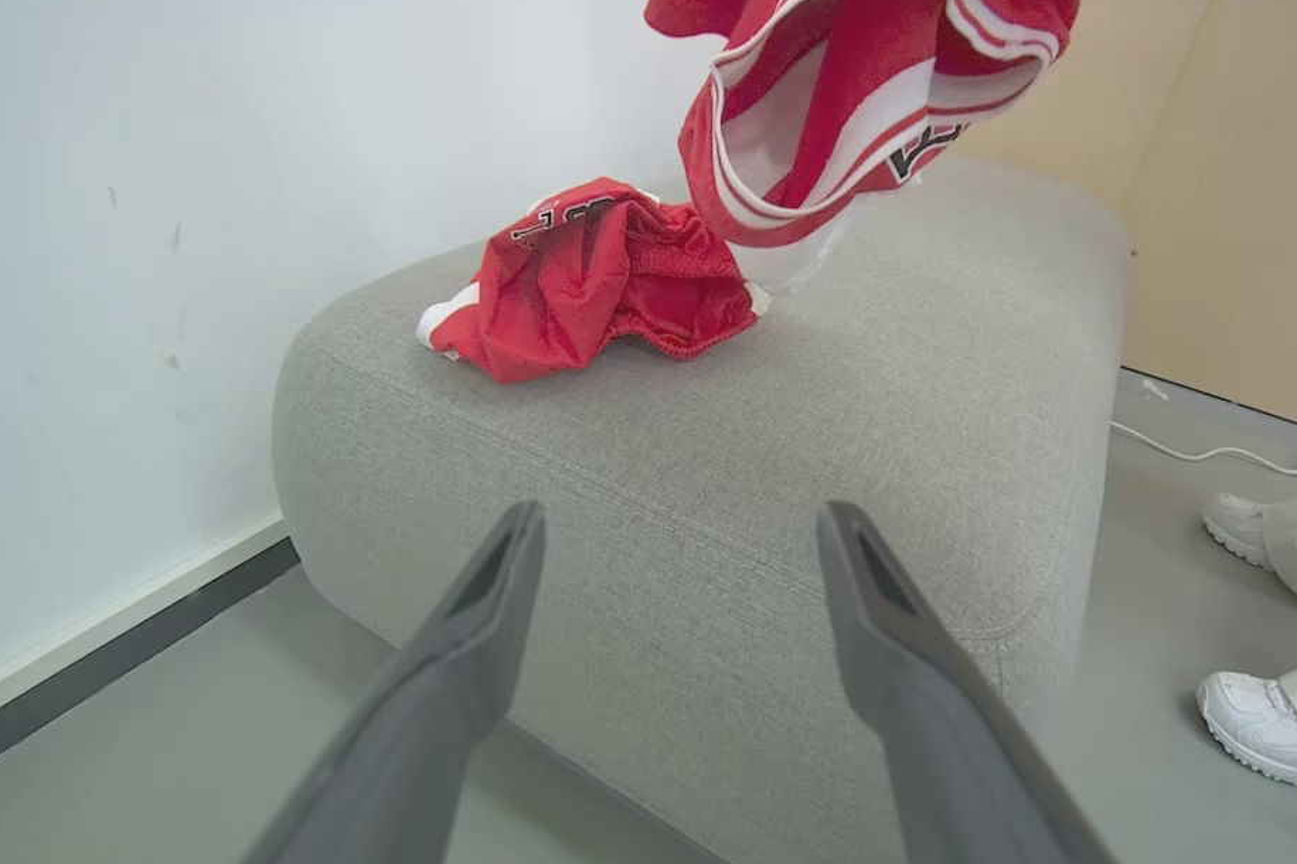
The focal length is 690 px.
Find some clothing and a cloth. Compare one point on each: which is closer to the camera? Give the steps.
Clothing: at (884, 50), depth: about 22.5 cm
Cloth: at (608, 266), depth: about 39.7 cm
Comparison: 22.5 < 39.7
Closer: clothing
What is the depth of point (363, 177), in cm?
62.2
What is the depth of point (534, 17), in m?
0.702
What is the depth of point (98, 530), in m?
0.541
